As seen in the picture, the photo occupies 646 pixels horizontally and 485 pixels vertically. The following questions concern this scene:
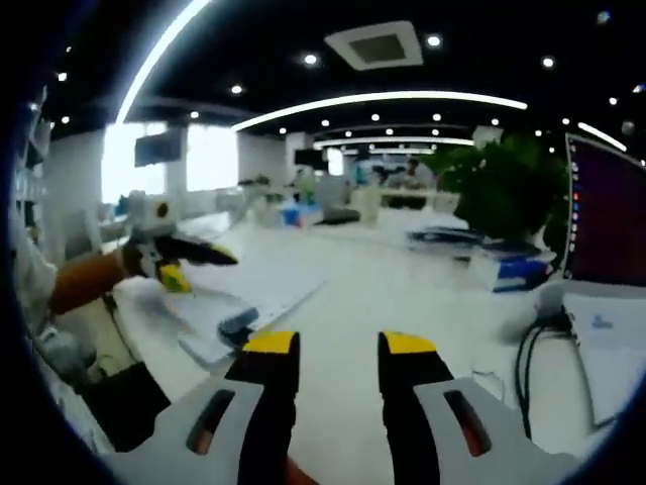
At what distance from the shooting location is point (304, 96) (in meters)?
3.681

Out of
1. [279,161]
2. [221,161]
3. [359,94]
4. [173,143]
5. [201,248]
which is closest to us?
[201,248]

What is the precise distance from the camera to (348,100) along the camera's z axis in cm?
352.2

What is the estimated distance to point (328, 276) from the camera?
1.179ft

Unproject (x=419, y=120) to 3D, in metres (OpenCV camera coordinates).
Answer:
(2.119, -2.879, 4.553)

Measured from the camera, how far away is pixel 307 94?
3.604m

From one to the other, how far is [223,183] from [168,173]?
4.837 ft

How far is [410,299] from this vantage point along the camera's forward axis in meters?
0.274

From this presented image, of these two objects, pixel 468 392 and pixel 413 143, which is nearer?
pixel 468 392

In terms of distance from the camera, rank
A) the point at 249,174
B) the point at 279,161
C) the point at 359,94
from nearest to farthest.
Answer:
the point at 359,94 → the point at 249,174 → the point at 279,161

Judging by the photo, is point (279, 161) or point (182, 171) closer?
point (182, 171)

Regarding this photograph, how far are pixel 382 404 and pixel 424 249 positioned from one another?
0.411 metres

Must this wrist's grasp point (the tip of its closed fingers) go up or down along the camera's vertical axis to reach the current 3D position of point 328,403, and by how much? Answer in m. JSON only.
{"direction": "down", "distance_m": 0.075}

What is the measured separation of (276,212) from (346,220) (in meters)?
0.266

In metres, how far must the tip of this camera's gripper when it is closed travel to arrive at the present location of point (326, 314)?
0.132

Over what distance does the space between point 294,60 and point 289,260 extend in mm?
3304

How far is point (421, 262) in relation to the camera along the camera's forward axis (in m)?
0.405

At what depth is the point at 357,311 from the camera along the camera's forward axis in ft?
0.841

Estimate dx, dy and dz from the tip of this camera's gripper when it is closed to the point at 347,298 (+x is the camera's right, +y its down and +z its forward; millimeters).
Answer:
(6, 32, 160)

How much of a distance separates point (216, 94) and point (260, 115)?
1323mm

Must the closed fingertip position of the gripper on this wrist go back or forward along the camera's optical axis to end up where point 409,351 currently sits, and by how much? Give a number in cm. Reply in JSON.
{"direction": "back", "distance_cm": 4.9}

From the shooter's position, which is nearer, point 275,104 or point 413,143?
point 275,104

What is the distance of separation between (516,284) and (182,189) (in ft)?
16.519

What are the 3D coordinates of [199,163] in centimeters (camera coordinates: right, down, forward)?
(-307.0, -162.7, 394.8)

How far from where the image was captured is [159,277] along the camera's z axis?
0.188m

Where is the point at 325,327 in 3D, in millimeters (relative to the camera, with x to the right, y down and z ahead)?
(-11, 104, 226)

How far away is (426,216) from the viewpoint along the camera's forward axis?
0.862 metres
